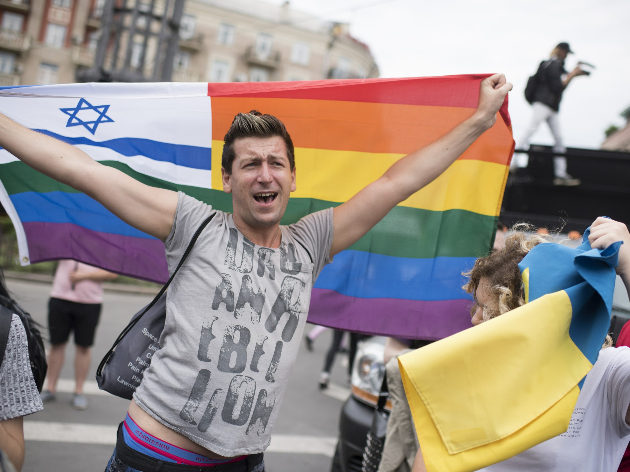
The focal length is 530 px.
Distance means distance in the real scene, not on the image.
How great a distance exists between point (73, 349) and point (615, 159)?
24.6ft

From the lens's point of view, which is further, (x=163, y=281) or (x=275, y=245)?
(x=163, y=281)

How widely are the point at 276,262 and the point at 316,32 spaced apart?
42014mm

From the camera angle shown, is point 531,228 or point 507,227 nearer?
point 531,228

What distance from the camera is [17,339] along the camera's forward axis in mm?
1716

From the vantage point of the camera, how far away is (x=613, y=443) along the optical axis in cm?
163

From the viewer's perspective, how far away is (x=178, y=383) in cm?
184

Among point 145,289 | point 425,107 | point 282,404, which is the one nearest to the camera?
point 425,107

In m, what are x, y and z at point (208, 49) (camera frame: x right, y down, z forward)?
(-7.89, -13.81, 38.99)

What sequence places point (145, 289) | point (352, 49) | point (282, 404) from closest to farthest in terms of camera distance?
point (282, 404)
point (145, 289)
point (352, 49)

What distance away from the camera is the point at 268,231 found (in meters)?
2.09

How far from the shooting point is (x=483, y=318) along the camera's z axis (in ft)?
5.76

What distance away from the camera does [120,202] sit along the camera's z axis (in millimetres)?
1879

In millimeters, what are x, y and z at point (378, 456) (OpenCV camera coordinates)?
(347, 1212, 2889)

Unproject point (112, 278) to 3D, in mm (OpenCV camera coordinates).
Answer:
(-1873, 392, 4895)

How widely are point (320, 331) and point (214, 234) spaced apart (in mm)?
8391

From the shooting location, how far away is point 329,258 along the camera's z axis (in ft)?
7.46

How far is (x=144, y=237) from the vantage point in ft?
9.67

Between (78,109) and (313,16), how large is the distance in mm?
40755

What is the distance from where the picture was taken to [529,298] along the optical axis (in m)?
1.51

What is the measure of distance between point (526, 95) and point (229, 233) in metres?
6.71

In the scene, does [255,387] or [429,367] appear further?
[255,387]

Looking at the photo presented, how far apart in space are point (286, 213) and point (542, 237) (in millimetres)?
1355
